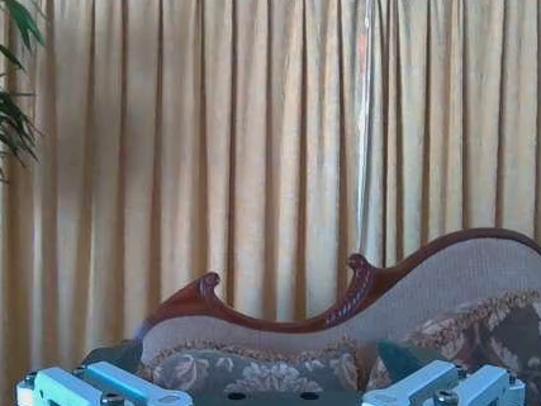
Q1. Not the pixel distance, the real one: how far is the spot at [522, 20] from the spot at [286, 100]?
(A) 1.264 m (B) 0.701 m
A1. A

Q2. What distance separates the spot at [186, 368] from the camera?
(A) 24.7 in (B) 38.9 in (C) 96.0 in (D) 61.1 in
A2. D

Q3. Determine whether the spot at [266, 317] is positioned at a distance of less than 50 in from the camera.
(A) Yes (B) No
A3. B

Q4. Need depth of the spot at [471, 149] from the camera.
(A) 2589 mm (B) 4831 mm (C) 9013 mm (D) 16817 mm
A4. A

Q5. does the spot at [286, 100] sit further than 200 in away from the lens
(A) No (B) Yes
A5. A

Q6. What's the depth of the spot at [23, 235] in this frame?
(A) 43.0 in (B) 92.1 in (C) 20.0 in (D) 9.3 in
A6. B

